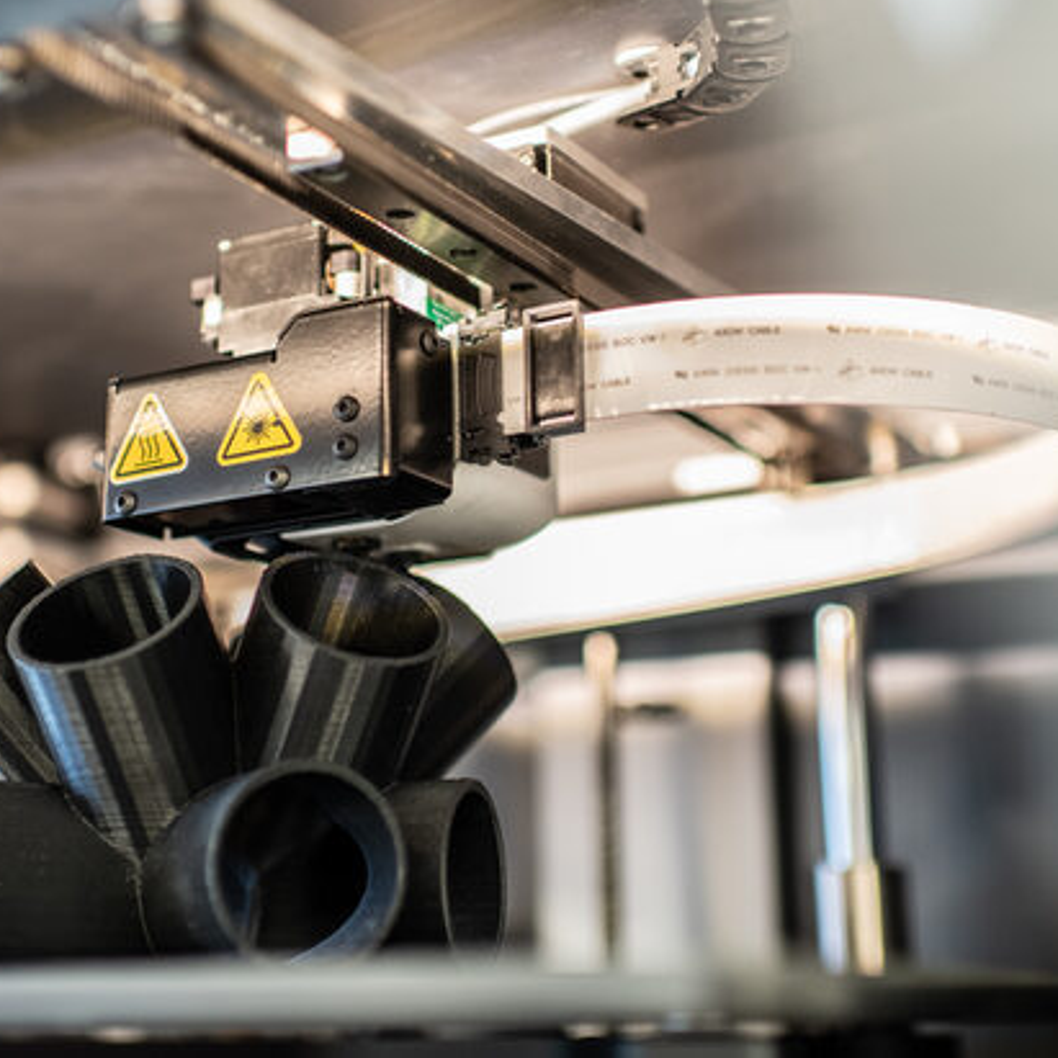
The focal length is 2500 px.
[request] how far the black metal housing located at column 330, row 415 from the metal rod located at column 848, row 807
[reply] 35.6 cm.
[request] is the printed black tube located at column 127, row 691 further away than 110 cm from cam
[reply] No.
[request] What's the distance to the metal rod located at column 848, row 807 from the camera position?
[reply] 90.4 cm.
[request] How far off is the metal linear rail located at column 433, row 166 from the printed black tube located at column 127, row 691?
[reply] 15.4 cm.
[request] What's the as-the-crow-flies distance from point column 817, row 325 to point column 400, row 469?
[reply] 11.2 cm.
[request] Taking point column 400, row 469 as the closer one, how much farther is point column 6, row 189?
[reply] 26.4 cm.
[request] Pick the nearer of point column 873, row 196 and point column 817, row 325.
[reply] Point column 817, row 325.
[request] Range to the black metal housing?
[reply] 62.8 cm.
